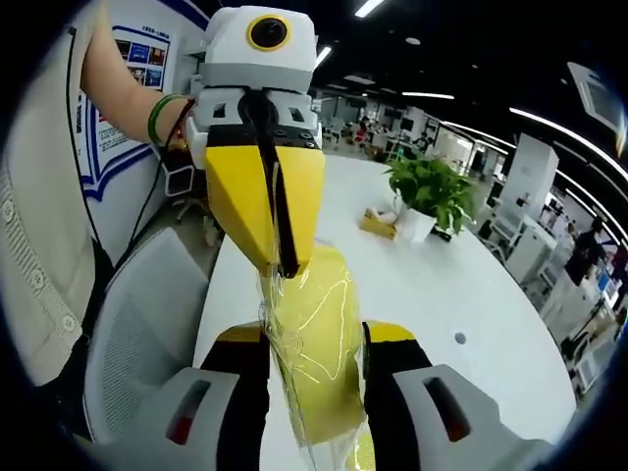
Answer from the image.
Input: Which object lies further away from the lens, the surface at x=481, y=194 or the surface at x=165, y=209?
Output: surface at x=481, y=194
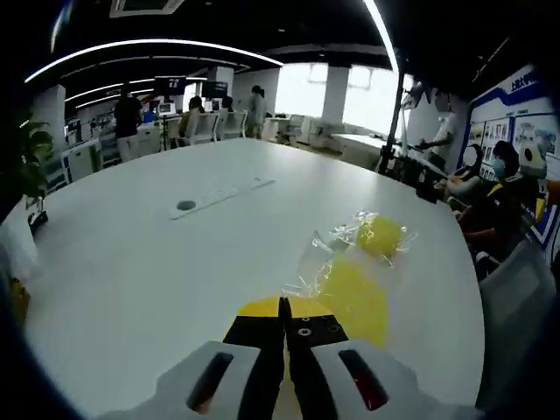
Input: Which object lies further away from the lens, the surface at x=314, y=251 or the surface at x=227, y=112?
Output: surface at x=227, y=112
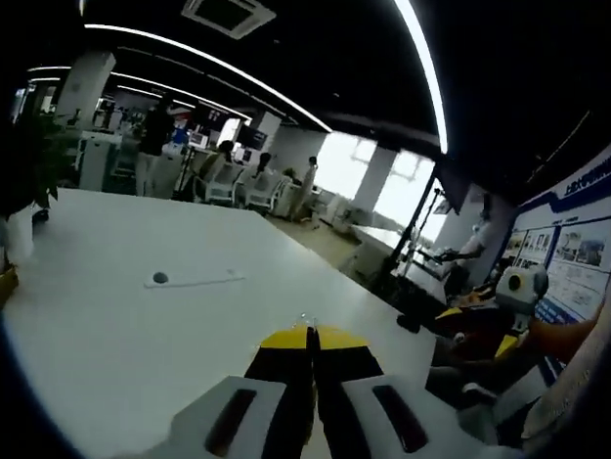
Input: Which object lies further away from the lens, the surface at x=425, y=180 or the surface at x=244, y=158?
Output: surface at x=425, y=180
